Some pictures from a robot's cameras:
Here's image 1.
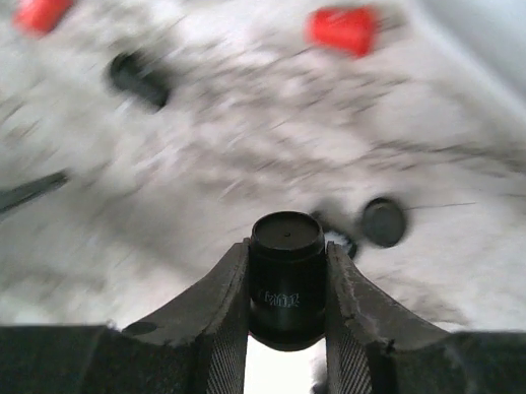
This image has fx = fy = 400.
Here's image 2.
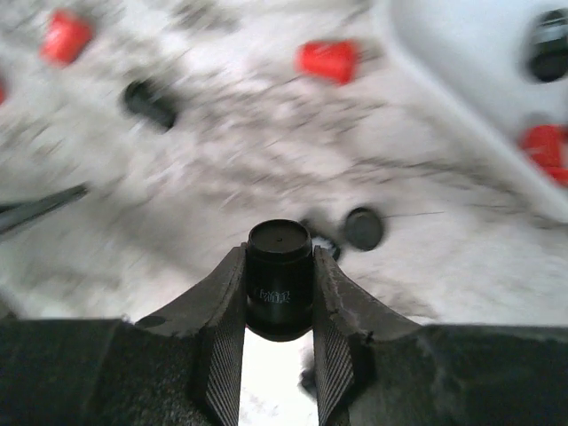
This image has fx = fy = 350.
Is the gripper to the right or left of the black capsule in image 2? right
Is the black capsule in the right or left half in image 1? left
